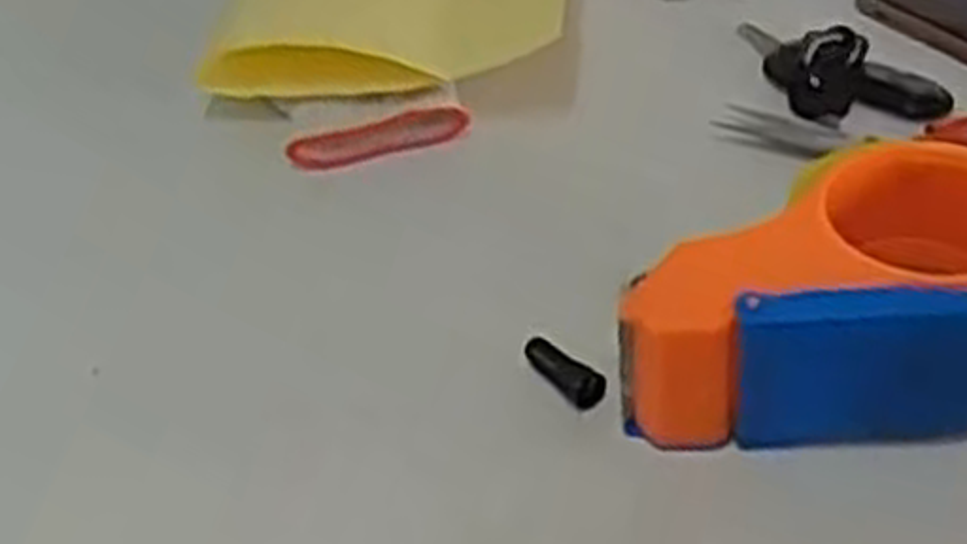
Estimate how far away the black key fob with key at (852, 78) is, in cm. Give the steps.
Edge pixels: (739, 29), (952, 109)
True size ≈ 10.4 cm
Size in pixels = √((952 − 739)² + (109 − 29)²) = 228 px
Focal length ≈ 1480 px
Depth = focal length × true size / size in pixels = 1480 × 10.4 / 228 = 67.5 cm
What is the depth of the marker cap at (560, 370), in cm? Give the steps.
Edge pixels: (523, 347), (603, 400)
True size ≈ 3.4 cm
Size in pixels = √((603 − 523)² + (400 − 347)²) = 96 px
Depth = focal length × true size / size in pixels = 1480 × 3.4 / 96 = 52.4 cm
